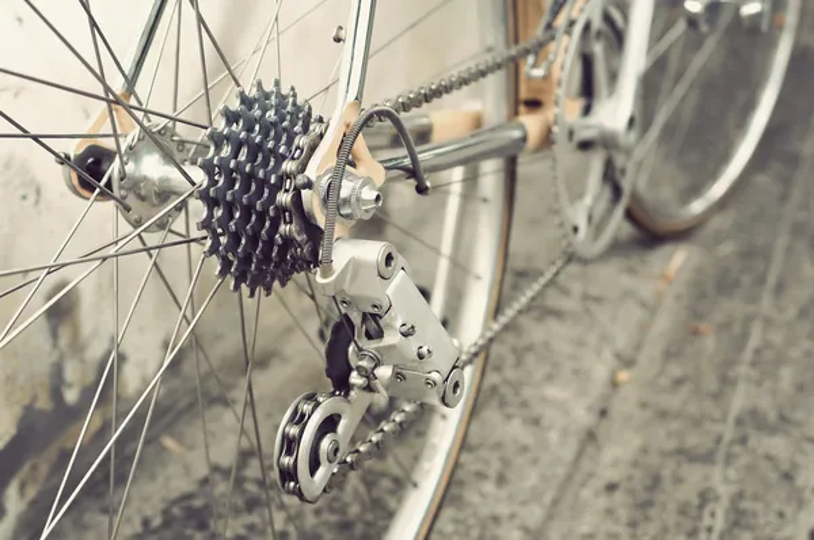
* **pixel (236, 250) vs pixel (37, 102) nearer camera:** pixel (236, 250)
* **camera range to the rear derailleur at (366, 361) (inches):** 22.2
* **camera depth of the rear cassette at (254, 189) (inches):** 21.1
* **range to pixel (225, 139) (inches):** 21.1
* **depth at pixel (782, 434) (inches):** 32.5
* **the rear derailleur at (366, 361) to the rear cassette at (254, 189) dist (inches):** 3.9
